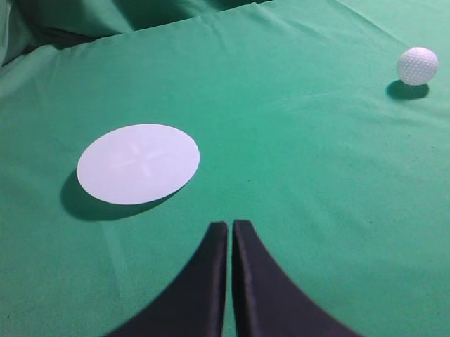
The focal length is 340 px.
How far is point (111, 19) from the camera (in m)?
0.653
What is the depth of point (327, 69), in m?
0.443
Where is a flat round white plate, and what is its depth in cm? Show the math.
Position in the image: (138, 163)
Opposite edges: (77, 171), (199, 156)
Size in the image = √((199 - 77)² + (171 - 156)²) = 123 px
True size ≈ 11.9 cm
Distance = focal length · true size / size in the image = 340 · 11.9 / 123 = 32.9 cm
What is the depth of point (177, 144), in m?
0.362
